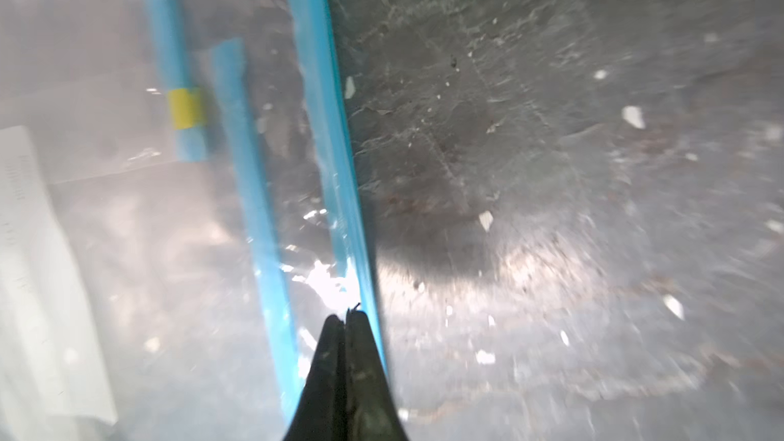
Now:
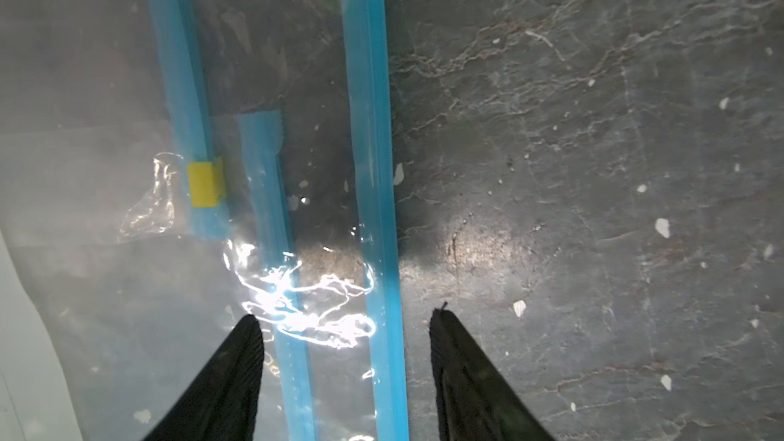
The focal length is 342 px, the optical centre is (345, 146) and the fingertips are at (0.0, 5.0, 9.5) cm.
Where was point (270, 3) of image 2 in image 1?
out of view
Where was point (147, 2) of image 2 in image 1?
out of view
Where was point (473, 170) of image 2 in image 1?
[419, 75]
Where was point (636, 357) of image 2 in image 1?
[630, 274]
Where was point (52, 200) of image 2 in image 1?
[78, 139]
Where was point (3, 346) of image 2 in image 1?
[47, 276]
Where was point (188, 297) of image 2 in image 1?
[180, 219]
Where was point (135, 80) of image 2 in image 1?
[133, 30]
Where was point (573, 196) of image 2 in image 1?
[525, 90]
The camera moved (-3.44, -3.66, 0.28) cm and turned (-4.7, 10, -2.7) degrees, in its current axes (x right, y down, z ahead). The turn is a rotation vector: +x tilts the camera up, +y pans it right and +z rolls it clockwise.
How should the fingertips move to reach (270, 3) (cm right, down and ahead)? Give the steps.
In image 1: out of view, so can't triangulate
Depth by eye: about 10.1 cm
Right of the camera: about -2.2 cm
Down from the camera: about -3.9 cm
Offset = (right, down, depth) - fingertips = (-2.2, -3.9, 10.1) - (0.0, 5.0, 9.5) = (-2.2, -8.9, 0.6) cm
Between the fingers? no
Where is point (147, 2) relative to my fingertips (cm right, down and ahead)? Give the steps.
In image 1: out of view, so can't triangulate
Depth by eye: about 10.3 cm
Right of the camera: about -6.0 cm
Down from the camera: about -4.0 cm
Offset = (right, down, depth) - fingertips = (-6.0, -4.0, 10.3) - (0.0, 5.0, 9.5) = (-6.0, -9.0, 0.8) cm
Between the fingers? no
